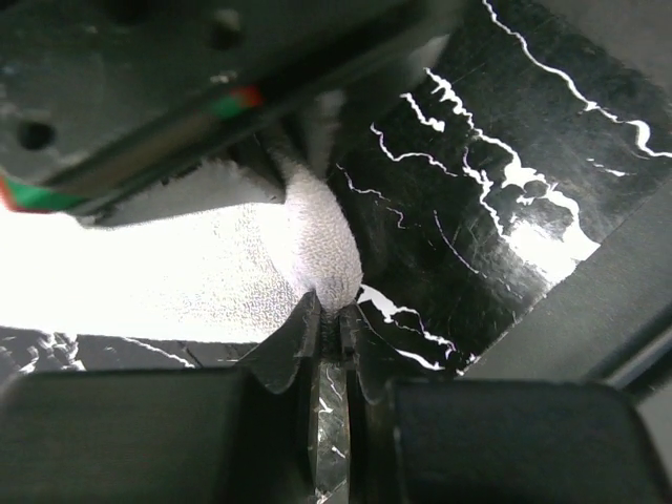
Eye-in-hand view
How far is point (581, 329) from me, looking through this camera? Write numbers in words. Fourteen centimetres.
Work out how far point (623, 319) is from the camera's viewpoint. Write numbers in words. Thirteen centimetres.
How much distance separates the camera from point (443, 232)? Write numbers in words. Fourteen centimetres.
Quick one: point (170, 182) or point (308, 226), which is farther out from the camera? Point (308, 226).
please estimate depth for point (596, 49)
Write numbers in words. Twelve centimetres.
Find out if point (484, 50) is farther than 30 centimetres from the camera No.
Could you work out the distance between point (623, 319) and point (170, 182)? Write numbers in words. Fourteen centimetres.
